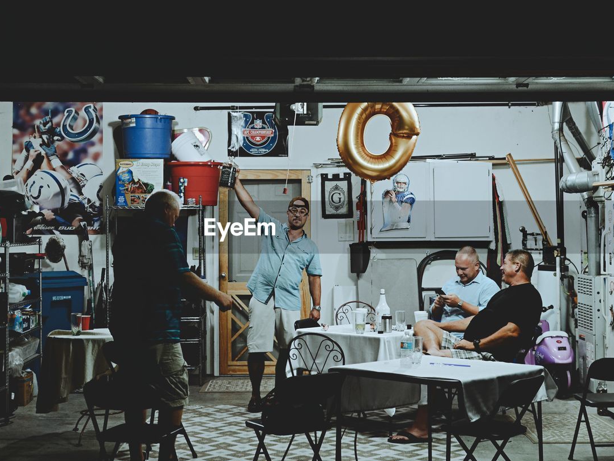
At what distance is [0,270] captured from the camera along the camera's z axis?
20.1 ft

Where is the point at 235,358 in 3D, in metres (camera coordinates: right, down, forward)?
(-0.79, 1.41, 8.11)

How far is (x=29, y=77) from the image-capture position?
3133mm

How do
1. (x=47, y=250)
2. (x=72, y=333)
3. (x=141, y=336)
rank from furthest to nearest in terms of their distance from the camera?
(x=47, y=250), (x=72, y=333), (x=141, y=336)

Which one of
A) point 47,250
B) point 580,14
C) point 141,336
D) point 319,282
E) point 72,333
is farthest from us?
point 47,250

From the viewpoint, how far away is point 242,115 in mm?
8163

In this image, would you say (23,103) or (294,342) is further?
(23,103)

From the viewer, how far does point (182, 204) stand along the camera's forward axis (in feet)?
24.8

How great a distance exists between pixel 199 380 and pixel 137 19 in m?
5.03

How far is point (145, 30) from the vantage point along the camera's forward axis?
10.0 ft

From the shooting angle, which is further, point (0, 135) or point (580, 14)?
point (0, 135)

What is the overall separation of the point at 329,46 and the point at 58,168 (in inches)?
224

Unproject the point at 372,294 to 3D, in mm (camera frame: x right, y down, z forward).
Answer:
(711, 696, 8012)

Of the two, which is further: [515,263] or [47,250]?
[47,250]

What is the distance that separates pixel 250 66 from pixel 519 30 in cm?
114

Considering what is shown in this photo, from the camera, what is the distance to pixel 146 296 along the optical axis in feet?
13.4

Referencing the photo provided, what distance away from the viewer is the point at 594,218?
723cm

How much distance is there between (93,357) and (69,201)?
326cm

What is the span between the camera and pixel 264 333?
20.8ft

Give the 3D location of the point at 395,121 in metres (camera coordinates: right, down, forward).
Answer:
(0.66, -0.82, 5.50)

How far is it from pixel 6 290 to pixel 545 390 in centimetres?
420

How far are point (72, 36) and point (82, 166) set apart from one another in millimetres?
5201

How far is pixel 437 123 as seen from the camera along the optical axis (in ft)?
27.0
